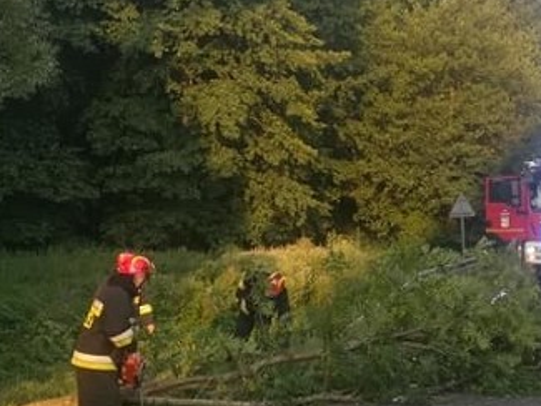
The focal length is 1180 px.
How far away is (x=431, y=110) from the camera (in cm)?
4405

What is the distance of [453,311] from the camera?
12.5 metres

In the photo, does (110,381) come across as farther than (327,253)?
No

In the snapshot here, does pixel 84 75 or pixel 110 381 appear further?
pixel 84 75

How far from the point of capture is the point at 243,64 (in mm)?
37597

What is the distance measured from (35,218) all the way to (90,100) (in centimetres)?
436

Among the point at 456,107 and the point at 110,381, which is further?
the point at 456,107

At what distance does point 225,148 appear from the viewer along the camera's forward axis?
37.6 metres

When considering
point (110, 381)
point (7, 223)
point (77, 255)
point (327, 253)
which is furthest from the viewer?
point (7, 223)

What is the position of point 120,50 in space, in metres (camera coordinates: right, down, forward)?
(-4.61, -4.72, 37.70)

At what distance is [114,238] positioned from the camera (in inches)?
1523

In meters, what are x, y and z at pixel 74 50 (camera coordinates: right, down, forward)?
(-6.30, -4.92, 39.44)

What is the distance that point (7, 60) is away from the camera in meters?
22.2

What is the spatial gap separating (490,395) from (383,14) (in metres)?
35.4

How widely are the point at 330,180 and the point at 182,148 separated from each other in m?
8.76

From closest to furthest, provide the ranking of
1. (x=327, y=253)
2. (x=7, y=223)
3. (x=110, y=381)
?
(x=110, y=381)
(x=327, y=253)
(x=7, y=223)

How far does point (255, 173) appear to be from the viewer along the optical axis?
127ft

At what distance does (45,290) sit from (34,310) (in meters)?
2.82

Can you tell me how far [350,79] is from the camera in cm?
4420

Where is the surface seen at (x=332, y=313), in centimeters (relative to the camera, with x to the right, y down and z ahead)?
(65, 118, 1250)

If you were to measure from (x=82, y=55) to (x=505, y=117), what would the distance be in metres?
15.6

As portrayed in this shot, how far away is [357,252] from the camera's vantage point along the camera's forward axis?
26.3 metres

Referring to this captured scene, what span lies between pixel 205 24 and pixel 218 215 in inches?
259
